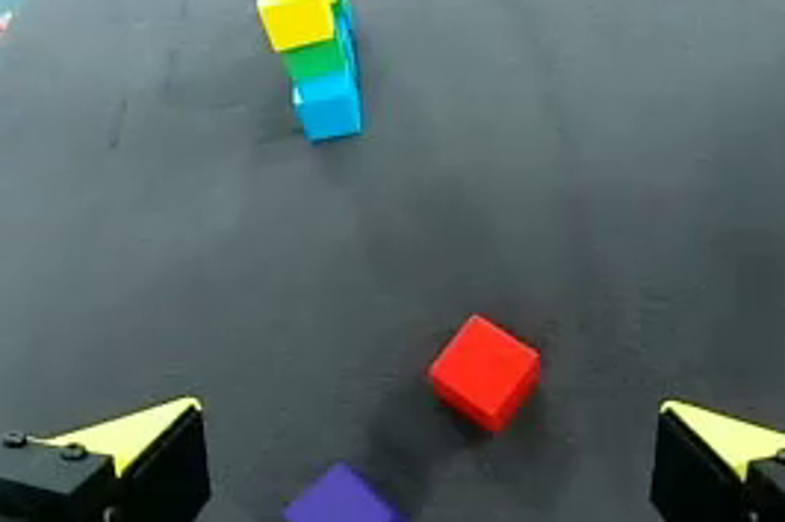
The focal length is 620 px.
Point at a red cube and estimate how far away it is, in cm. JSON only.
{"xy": [488, 370], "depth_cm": 22.4}
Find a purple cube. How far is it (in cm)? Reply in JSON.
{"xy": [343, 517], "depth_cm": 19.6}
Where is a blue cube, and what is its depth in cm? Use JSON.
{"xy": [329, 113], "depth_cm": 32.7}
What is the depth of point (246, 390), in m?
0.260
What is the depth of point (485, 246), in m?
0.287
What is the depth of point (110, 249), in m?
0.318
